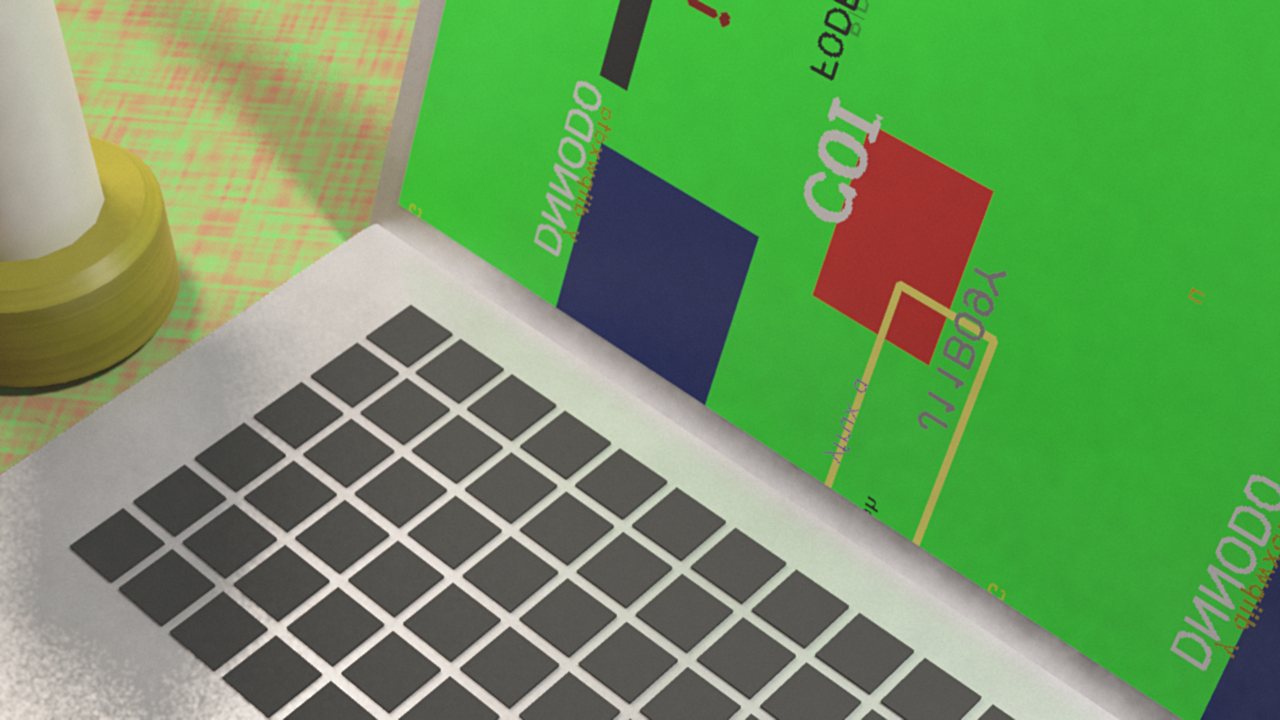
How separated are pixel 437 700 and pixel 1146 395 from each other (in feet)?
0.56

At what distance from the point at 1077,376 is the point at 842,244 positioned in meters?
0.07

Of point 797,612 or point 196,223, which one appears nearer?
point 797,612

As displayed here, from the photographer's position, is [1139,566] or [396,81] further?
[396,81]

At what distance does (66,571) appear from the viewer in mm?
521

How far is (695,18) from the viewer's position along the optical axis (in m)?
0.52

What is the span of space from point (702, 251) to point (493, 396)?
0.07 metres

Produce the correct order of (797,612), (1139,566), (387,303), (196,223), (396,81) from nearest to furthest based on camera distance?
(1139,566)
(797,612)
(387,303)
(196,223)
(396,81)

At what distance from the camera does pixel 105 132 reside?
65.3 centimetres

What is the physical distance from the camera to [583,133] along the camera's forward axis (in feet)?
1.80

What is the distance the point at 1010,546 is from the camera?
49.5 cm

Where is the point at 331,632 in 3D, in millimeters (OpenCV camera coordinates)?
(-71, 63, 506)

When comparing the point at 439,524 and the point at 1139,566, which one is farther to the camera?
the point at 439,524

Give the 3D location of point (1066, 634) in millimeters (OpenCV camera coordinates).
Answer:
(95, 61, 490)

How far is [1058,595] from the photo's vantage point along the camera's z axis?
489 mm

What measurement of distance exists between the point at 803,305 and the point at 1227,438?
10.8 cm

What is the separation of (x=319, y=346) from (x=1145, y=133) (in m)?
0.23

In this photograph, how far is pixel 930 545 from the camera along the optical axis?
0.51 meters

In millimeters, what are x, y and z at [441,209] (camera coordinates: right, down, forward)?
(-53, -40, 587)

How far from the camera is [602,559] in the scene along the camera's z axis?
520 millimetres

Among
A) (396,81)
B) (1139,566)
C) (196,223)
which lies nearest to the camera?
(1139,566)

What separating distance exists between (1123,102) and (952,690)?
0.445 feet

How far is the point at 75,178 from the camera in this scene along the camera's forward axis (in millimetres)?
559
